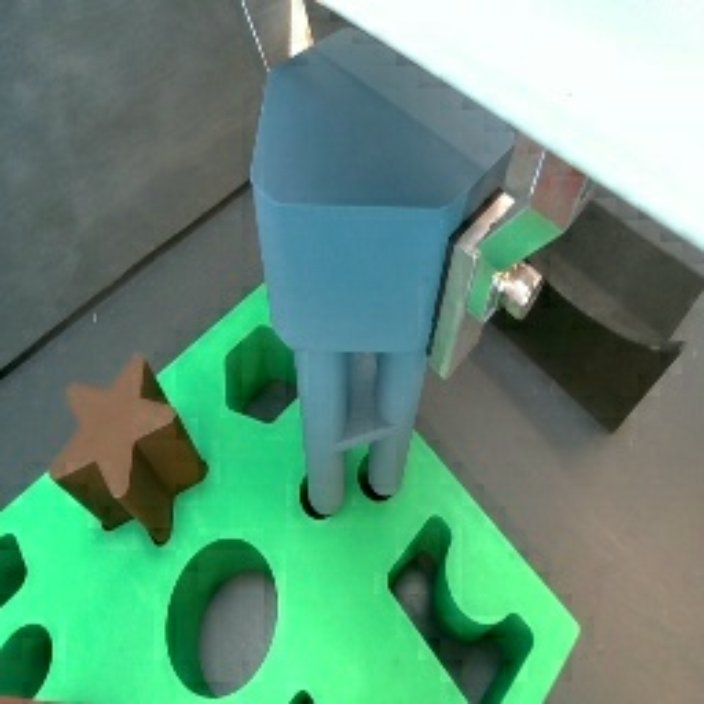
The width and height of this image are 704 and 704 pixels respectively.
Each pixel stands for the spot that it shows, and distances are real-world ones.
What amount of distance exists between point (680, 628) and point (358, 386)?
212 mm

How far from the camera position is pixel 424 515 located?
0.220m

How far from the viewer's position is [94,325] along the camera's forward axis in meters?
0.340

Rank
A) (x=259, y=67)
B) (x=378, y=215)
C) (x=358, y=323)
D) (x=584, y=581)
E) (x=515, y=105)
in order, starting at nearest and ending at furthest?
(x=515, y=105), (x=378, y=215), (x=358, y=323), (x=584, y=581), (x=259, y=67)

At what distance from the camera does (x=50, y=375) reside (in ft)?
1.054

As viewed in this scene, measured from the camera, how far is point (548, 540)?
0.262 metres

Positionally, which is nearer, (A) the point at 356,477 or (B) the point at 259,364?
(A) the point at 356,477

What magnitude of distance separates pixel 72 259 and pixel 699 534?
0.458m

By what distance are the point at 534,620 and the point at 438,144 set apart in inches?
6.62

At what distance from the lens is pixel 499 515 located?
0.269 meters

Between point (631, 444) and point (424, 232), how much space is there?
253mm

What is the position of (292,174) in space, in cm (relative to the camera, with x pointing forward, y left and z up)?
(11.5, 1.4, 3.6)

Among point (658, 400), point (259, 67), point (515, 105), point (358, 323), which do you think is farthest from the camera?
point (259, 67)

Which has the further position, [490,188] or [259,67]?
[259,67]

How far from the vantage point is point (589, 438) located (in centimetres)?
29.0

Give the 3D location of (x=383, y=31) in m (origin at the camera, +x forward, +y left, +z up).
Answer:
(0.079, -0.007, 0.045)

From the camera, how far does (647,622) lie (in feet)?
0.791

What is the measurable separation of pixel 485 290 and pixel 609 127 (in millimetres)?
61

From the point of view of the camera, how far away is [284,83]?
0.136 meters

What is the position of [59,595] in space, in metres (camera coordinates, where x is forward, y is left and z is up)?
(0.208, 0.139, -0.088)

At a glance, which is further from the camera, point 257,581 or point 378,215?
point 257,581

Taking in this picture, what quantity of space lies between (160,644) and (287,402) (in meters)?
0.138

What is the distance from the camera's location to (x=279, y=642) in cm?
19.6
